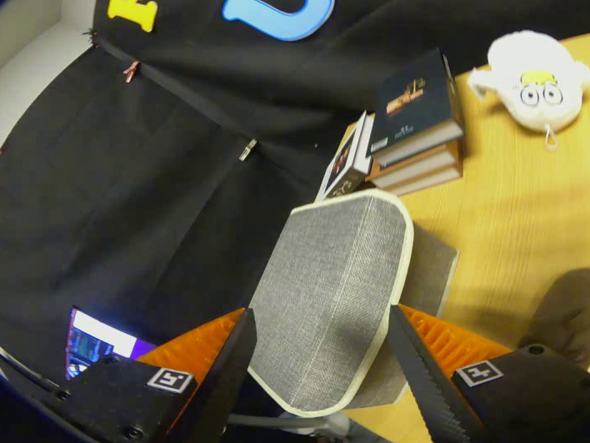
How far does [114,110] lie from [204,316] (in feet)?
3.614

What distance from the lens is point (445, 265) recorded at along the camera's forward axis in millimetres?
300

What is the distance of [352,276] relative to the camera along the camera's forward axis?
0.803 feet

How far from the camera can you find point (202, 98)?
3.258 feet

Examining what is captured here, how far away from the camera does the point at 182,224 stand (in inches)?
40.90

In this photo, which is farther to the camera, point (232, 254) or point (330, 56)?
point (232, 254)

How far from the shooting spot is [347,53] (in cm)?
61.2

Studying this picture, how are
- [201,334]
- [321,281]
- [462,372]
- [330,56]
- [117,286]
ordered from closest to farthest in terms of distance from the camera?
[462,372], [201,334], [321,281], [330,56], [117,286]

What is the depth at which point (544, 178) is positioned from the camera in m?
0.233

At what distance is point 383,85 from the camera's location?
20.19 inches

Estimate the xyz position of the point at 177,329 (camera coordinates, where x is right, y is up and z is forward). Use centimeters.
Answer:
(-49.1, -51.2, 97.8)

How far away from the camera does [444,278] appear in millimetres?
299

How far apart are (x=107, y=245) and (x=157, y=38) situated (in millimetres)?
966

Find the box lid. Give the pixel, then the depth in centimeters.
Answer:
(328, 299), 25.6 centimeters

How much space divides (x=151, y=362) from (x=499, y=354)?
0.450 ft

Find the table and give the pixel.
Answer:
(582, 215)

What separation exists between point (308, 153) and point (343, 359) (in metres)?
0.986

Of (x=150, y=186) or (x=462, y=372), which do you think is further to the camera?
(x=150, y=186)

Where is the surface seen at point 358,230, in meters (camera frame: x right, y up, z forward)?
(0.061, -0.011, 0.258)
